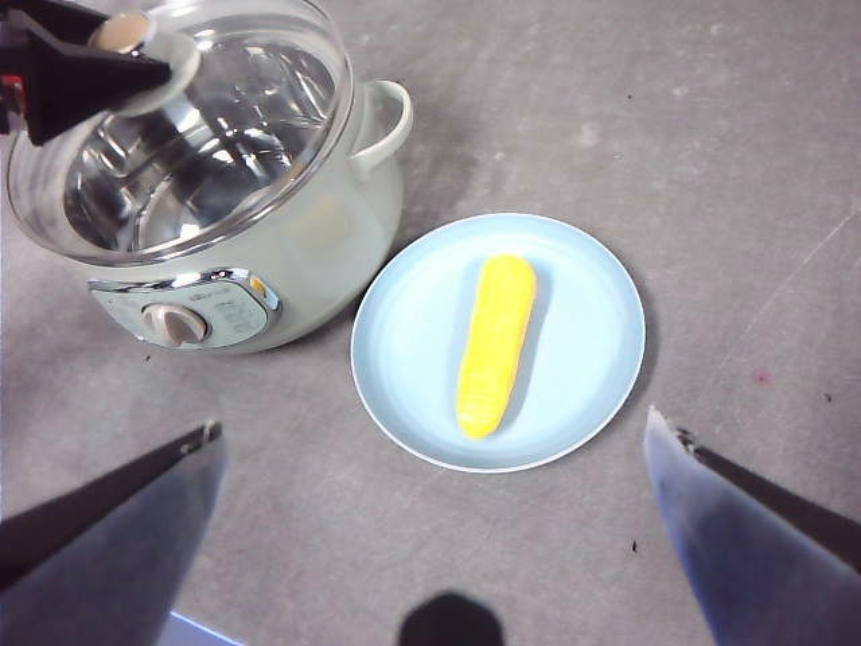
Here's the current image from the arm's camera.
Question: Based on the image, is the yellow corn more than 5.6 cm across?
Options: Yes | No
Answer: No

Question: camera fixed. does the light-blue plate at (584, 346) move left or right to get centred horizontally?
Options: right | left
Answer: left

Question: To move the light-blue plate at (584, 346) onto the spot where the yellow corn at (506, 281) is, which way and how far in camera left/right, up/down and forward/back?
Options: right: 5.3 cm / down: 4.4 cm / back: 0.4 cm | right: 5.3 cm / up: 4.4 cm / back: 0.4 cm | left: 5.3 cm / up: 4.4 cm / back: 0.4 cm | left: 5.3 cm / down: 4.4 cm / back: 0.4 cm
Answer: left: 5.3 cm / up: 4.4 cm / back: 0.4 cm

